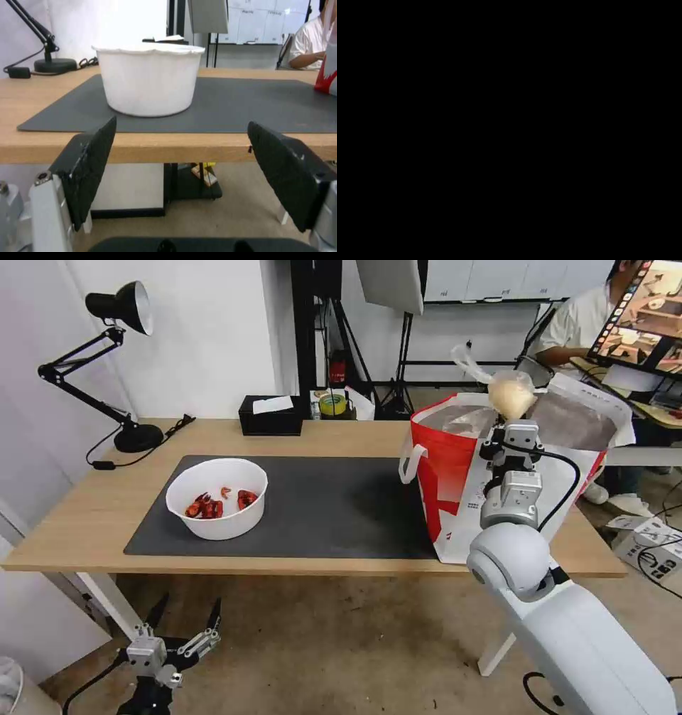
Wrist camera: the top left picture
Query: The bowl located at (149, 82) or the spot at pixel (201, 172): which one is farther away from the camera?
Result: spot at pixel (201, 172)
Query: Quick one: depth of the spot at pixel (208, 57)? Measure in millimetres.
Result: 2911
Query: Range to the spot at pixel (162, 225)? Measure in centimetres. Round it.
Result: 113
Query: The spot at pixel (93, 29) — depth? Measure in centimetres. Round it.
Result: 81
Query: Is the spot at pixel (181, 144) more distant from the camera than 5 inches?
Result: Yes
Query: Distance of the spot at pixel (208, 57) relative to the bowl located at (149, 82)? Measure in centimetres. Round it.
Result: 283
